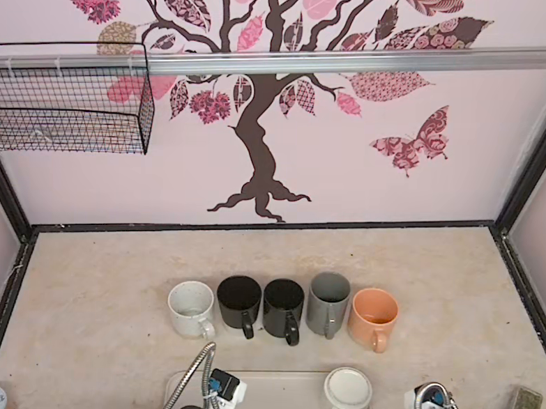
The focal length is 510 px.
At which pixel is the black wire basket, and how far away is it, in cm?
(36, 98), 97.4 cm
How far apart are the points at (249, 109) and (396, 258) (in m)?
0.48
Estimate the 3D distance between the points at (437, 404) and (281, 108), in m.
0.67
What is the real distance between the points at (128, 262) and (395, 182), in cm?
65.6
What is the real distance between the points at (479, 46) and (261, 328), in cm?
68.2
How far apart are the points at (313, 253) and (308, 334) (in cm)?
23.8
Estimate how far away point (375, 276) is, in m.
1.15
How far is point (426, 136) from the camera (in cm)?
112.2
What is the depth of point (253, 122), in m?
1.08
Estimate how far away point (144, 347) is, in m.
1.02
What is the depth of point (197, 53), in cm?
94.8
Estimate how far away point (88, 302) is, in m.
1.10
